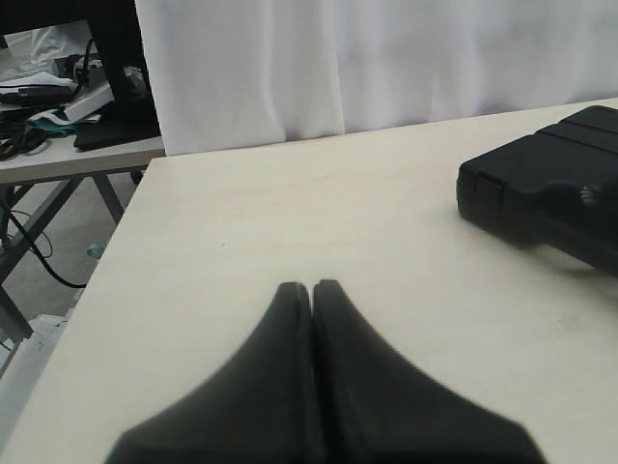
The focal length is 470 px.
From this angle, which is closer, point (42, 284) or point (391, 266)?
point (391, 266)

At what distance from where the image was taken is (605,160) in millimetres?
417

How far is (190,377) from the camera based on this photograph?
0.35m

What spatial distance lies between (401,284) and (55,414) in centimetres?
27.5

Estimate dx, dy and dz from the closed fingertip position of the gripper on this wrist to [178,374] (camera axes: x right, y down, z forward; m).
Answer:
(-0.096, 0.089, 0.232)

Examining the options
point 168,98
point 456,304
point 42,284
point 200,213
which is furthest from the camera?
point 42,284

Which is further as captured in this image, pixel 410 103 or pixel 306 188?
pixel 410 103

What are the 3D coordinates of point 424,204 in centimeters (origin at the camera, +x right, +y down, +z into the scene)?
(12.4, -0.6, 50.2)

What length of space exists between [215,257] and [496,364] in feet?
0.88

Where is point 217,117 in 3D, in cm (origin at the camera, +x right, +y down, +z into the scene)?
(-12.4, -12.8, 65.8)

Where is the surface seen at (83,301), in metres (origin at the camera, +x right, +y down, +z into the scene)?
(-0.203, 0.083, 0.436)

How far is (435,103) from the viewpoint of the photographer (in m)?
0.67

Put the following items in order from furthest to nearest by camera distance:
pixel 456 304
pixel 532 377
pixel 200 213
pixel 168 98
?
1. pixel 168 98
2. pixel 200 213
3. pixel 456 304
4. pixel 532 377

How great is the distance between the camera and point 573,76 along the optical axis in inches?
26.41

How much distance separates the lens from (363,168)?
585 mm

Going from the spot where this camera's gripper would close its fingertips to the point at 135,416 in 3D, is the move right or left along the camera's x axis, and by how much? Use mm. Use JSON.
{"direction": "left", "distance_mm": 118}

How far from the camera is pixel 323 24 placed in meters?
0.59

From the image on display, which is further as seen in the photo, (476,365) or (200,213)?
(200,213)

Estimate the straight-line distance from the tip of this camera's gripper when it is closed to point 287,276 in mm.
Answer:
312

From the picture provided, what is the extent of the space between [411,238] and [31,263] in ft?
6.08

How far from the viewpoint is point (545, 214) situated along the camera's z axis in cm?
38.5

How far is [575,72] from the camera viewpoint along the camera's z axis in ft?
2.19

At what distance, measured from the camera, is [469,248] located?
430 millimetres

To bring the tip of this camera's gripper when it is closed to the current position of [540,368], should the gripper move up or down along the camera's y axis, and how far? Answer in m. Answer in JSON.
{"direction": "down", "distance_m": 0.073}

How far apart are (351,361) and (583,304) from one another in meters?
0.35

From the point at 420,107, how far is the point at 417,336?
405 millimetres

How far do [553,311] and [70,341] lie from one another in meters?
0.38
